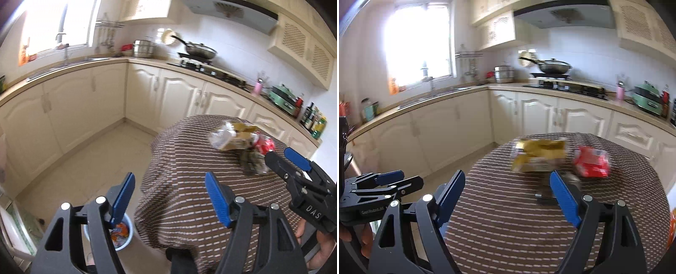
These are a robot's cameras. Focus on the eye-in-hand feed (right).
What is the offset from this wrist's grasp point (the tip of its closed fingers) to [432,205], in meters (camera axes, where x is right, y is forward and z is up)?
(-0.049, -0.064, -0.007)

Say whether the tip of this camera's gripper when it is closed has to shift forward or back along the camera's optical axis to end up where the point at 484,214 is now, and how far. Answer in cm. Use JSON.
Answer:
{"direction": "forward", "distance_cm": 7.2}

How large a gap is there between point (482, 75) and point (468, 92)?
2.685ft

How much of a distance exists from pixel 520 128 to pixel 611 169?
103.7 cm

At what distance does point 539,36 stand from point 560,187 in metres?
1.749

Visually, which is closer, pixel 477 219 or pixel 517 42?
pixel 477 219

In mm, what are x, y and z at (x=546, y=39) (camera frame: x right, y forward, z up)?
(480, 1169, 1175)

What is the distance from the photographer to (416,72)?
1264 mm

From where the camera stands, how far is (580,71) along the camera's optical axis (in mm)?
1083

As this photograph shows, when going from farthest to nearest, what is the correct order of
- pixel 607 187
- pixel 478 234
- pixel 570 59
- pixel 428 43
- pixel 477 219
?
pixel 428 43 > pixel 570 59 > pixel 607 187 > pixel 477 219 > pixel 478 234

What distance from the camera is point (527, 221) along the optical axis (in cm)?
18.4

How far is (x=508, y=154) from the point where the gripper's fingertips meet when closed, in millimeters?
235

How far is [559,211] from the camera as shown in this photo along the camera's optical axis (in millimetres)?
192

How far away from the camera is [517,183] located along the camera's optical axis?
26.6 cm

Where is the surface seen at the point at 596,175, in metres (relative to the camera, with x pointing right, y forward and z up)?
(0.196, 0.225, -0.083)

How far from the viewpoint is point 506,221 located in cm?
18.5

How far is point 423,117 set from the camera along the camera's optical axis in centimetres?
96.1

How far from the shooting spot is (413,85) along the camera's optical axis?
1214mm

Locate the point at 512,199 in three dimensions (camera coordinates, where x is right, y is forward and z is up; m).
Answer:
(0.010, 0.230, -0.117)

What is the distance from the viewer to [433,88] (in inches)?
51.62

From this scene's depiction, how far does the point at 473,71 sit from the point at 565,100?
58.00 inches

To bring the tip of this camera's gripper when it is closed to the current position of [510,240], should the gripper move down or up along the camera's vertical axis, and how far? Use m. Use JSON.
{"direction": "down", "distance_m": 0.121}

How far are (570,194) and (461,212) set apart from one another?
204mm

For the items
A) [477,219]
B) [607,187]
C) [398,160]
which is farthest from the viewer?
[398,160]

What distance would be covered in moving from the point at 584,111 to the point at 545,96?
1.086 feet

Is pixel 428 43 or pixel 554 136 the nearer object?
pixel 554 136

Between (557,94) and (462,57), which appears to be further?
(462,57)
